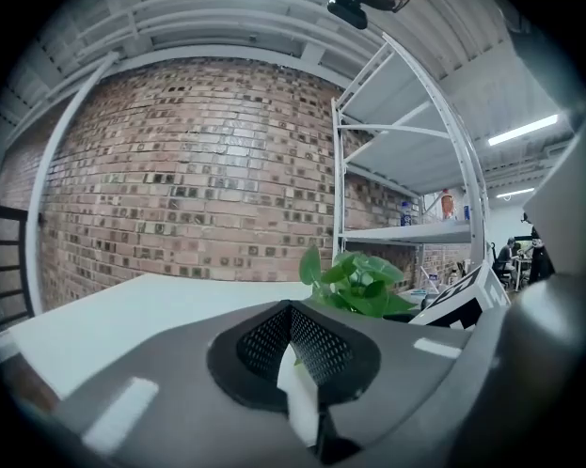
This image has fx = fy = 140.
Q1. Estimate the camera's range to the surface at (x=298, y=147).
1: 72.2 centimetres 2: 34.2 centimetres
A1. 1

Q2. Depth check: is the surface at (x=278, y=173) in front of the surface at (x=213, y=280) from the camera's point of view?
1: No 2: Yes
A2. 1

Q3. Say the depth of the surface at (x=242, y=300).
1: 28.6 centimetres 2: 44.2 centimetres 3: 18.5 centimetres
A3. 2

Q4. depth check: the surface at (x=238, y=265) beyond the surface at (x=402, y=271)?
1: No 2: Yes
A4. 1

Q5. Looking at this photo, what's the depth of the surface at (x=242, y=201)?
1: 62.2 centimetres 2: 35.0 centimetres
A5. 1

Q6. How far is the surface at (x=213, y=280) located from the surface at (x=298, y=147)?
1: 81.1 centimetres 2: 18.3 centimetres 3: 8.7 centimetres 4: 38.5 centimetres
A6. 1

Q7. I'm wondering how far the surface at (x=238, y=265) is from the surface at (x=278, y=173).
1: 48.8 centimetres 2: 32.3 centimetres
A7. 1

